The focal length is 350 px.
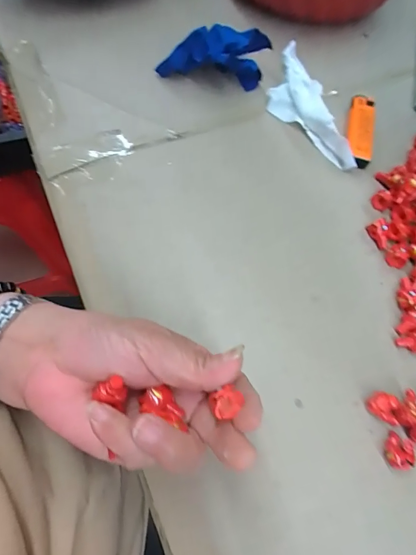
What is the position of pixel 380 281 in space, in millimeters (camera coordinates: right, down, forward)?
(145, 3, 295)

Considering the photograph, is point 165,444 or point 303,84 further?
point 303,84

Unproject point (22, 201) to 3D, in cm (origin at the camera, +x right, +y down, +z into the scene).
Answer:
(-33.9, -13.9, 64.1)

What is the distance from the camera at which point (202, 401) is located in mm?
202

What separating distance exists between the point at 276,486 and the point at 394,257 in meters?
0.202

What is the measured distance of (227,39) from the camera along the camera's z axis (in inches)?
13.74

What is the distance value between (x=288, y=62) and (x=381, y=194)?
17.6 cm

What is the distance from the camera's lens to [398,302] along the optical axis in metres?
0.282

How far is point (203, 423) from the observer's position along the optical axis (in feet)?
0.648

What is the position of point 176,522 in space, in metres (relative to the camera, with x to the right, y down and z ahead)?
(-0.021, 0.158, 0.228)

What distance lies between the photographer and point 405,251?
0.957ft

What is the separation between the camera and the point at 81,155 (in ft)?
1.053

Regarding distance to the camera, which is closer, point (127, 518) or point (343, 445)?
point (343, 445)

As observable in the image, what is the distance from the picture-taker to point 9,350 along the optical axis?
7.90 inches

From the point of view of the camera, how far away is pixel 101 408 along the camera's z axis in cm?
17.6

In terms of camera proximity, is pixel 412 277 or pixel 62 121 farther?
pixel 62 121

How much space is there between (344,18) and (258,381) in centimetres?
44.4

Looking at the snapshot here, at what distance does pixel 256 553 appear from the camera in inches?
8.60

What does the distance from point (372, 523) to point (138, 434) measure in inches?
6.81

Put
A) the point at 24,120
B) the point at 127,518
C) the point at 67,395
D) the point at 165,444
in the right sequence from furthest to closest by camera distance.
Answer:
1. the point at 24,120
2. the point at 127,518
3. the point at 67,395
4. the point at 165,444

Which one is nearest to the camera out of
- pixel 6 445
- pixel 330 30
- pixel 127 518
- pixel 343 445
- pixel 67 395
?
pixel 67 395

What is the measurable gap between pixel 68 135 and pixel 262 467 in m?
0.323

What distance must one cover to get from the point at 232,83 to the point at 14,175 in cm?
43.1
